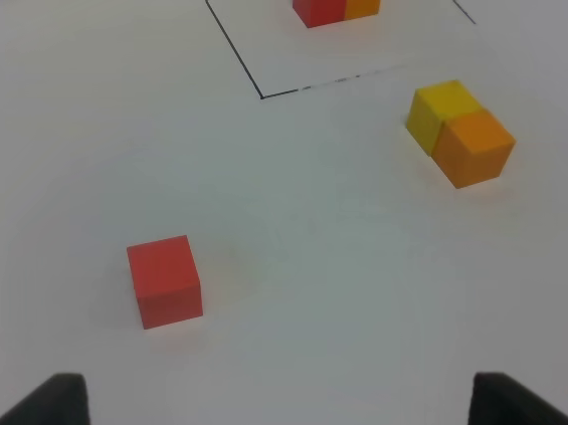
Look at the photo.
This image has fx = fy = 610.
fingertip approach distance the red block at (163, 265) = 0.249 m.
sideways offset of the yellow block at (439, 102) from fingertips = Right: 0.134 m.
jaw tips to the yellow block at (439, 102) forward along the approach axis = 0.387 m.
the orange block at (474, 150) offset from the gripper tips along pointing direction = 0.342 m.
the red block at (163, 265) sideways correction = Left: 0.068 m.
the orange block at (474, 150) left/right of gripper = Right.
